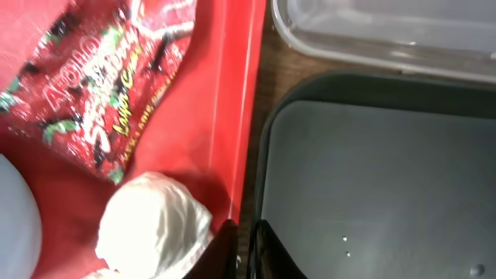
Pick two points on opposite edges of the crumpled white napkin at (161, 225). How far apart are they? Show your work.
Actual size ~ 3.9 cm
Endpoints: (99, 225), (210, 225)
Size in the image = 210 - 99 = 111 px
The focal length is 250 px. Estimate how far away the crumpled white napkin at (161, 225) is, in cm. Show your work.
Depth = focal length * actual size / size in the image = 250 * 3.9 / 111 = 8.8 cm
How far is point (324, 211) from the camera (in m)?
0.128
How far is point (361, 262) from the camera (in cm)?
13.4
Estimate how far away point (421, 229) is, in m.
0.133
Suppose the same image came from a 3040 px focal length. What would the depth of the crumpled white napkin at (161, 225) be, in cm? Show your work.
Depth = focal length * actual size / size in the image = 3040 * 3.9 / 111 = 106.8 cm
